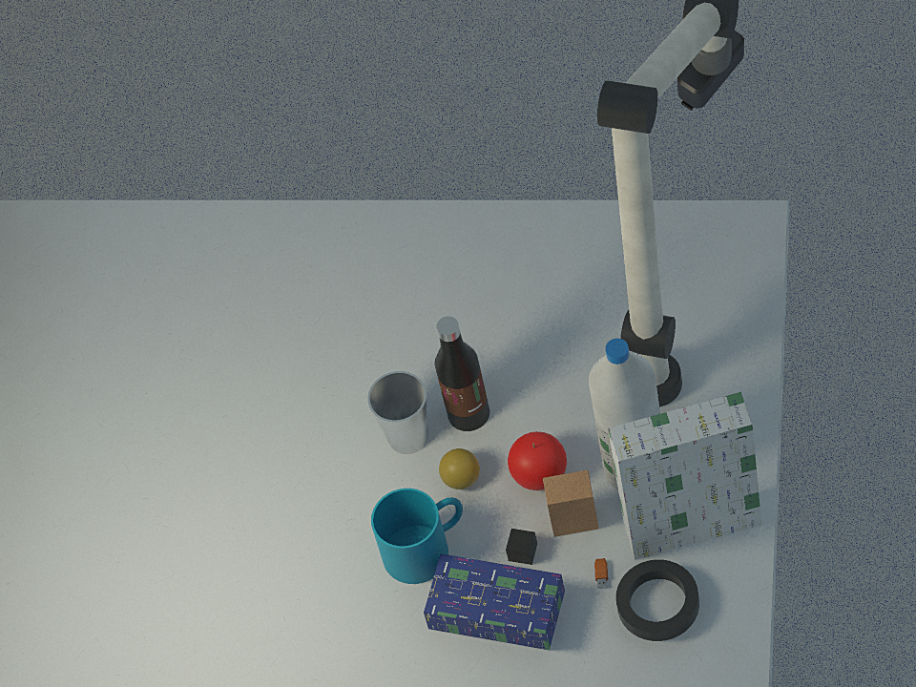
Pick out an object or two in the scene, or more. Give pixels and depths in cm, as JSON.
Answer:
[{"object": "USB stick", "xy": [601, 572], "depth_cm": 421.1}]

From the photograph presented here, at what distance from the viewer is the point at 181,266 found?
457.7cm

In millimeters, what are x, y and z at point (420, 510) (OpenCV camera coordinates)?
(-51, 227, 4251)

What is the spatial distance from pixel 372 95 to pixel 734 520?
1.796m

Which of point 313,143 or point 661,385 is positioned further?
point 313,143

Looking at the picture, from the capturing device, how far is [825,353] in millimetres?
5352

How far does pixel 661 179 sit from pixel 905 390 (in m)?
0.618

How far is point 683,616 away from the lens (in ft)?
13.598

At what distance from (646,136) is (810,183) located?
65.99 inches

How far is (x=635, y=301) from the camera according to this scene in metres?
4.165

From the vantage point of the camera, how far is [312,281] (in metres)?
4.534

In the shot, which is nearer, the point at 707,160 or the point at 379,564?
the point at 379,564

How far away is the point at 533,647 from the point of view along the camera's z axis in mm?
4174

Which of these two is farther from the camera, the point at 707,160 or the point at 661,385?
the point at 707,160

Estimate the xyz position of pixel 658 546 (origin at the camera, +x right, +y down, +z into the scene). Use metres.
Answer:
(0.271, 0.274, 4.210)

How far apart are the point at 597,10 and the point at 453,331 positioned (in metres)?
1.755

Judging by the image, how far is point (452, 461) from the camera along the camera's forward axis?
4.279 m

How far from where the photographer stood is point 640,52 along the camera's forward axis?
5.743 meters
